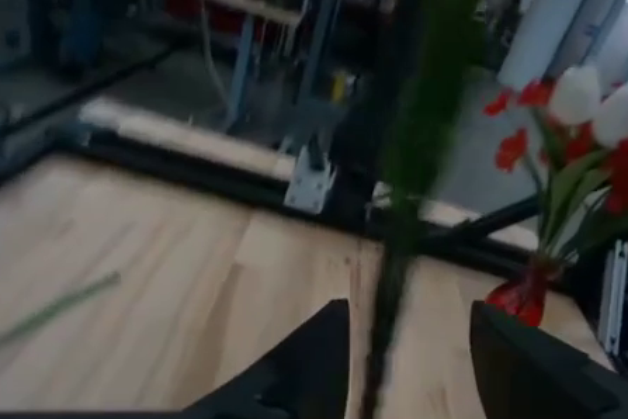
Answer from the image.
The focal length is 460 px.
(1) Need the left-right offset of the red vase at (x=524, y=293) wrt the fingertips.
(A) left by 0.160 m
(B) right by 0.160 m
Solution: B
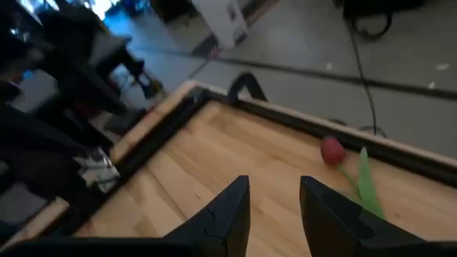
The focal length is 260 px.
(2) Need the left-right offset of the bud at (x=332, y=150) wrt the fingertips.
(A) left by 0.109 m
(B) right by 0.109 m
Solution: B
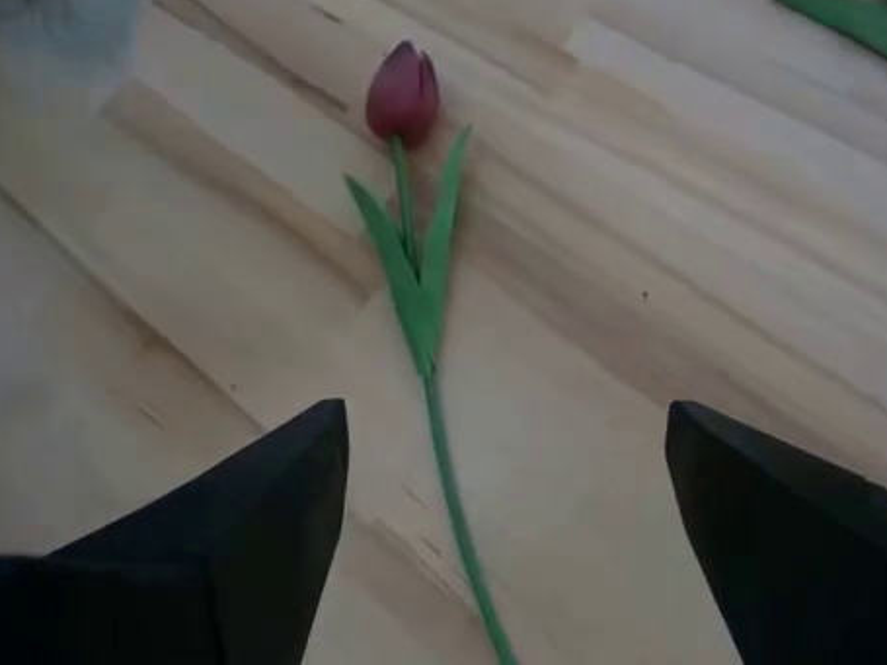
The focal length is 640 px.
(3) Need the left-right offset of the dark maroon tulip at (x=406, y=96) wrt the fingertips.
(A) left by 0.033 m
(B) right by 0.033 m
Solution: A
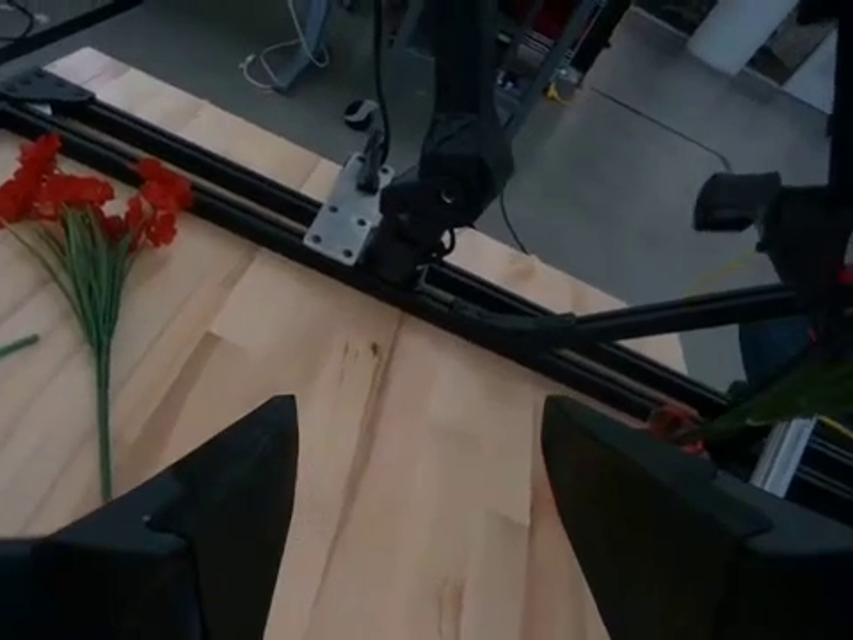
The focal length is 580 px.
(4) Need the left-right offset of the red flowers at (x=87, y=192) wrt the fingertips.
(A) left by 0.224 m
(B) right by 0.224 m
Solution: A
